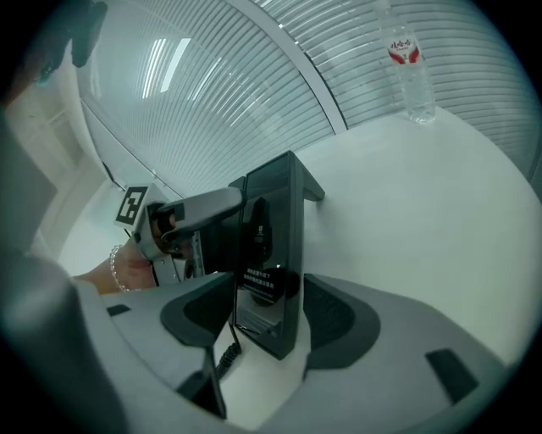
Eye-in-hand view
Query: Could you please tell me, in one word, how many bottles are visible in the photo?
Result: One
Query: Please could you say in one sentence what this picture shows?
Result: A fisheye view shows grey gripper fingers near a black device on a white table, with another gripper held by a person on the left, a clear bottle on the table and blinds behind.
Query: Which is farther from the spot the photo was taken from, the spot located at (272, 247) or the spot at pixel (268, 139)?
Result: spot at pixel (268, 139)
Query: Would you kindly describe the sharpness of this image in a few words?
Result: Somewhat soft and blurry
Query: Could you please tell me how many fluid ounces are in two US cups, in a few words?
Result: 16 US fluid ounces
